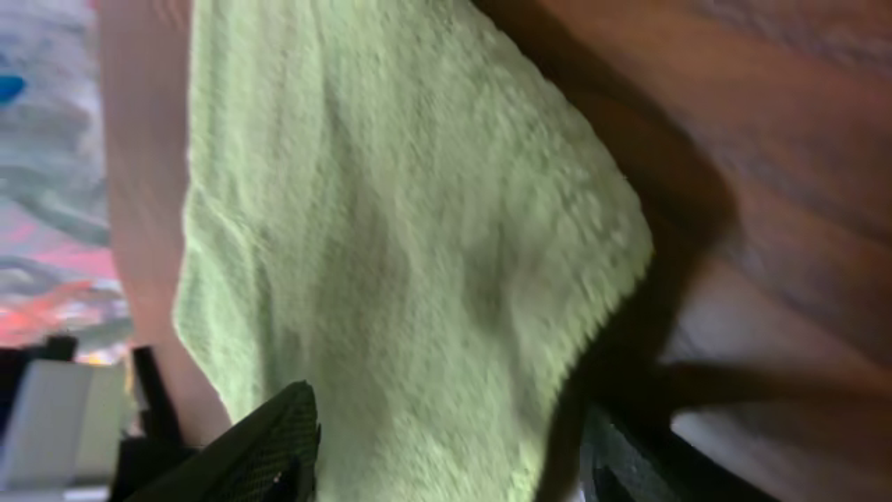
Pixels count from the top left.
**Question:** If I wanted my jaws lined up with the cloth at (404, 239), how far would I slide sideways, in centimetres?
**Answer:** 1 to the left

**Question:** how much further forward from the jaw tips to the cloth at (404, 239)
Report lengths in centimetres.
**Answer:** 5

